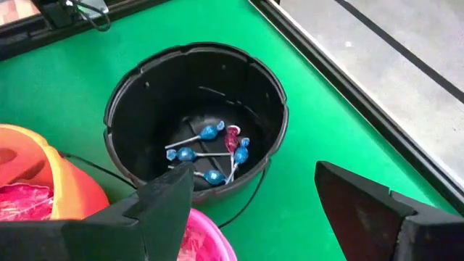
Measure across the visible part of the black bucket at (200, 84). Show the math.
Physical size ≈ 17.8 cm
Edge pixels: (111, 96), (280, 143)
Size in pixels = sqrt((280 - 111)^2 + (143 - 96)^2) = 175 px
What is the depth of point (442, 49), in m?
1.616
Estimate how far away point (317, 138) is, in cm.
36.9
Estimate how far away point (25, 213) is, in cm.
25.4
